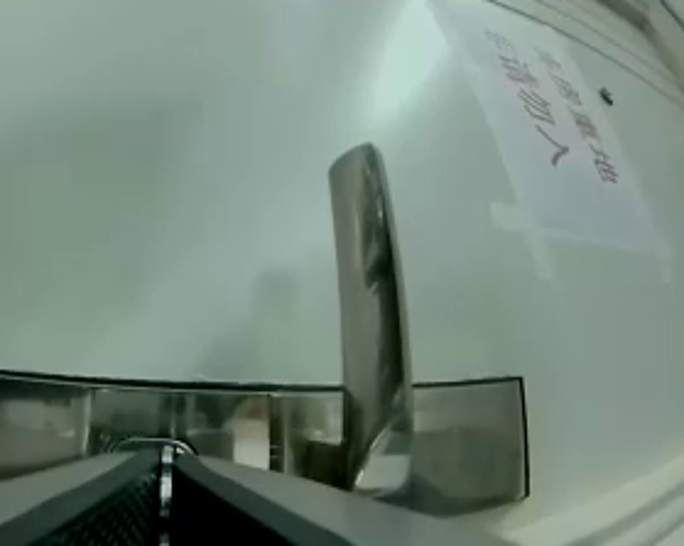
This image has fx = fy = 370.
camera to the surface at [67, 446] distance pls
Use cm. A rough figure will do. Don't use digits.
Twelve centimetres.
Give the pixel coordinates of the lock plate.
[6, 415]
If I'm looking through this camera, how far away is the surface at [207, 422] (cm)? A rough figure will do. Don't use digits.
Fifteen centimetres.
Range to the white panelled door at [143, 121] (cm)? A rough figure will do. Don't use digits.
Nineteen centimetres.
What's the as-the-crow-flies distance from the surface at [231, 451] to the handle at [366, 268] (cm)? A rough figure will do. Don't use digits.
Nine centimetres.
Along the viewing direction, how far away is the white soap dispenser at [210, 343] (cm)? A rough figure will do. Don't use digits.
Not in the image.
